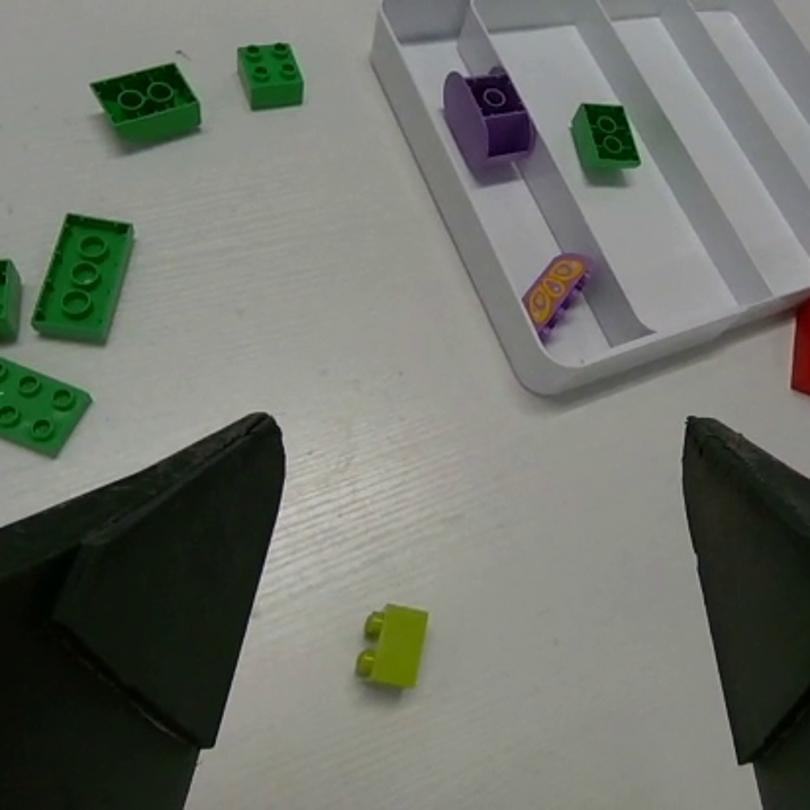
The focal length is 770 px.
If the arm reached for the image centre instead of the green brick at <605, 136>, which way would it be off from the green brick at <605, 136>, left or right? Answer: left
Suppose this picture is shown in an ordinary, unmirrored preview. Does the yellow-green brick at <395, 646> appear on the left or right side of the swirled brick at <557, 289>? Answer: left
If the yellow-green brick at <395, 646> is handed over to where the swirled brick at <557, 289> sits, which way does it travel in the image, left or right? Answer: right
